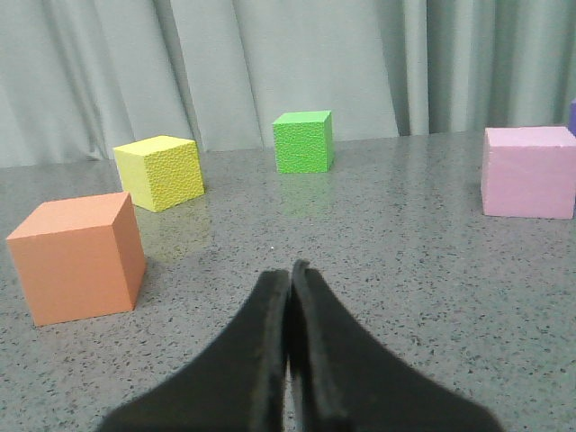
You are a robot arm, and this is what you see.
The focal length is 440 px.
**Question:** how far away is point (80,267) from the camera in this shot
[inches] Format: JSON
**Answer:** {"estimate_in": 10.7}

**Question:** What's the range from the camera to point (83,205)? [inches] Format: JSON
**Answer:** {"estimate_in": 11.8}

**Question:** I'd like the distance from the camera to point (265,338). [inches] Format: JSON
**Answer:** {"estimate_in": 3.2}

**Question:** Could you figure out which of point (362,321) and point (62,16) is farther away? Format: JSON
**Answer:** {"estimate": "point (62,16)"}

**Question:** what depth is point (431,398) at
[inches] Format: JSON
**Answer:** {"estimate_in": 2.5}

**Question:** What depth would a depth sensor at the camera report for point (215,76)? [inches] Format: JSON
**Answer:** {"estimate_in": 23.7}

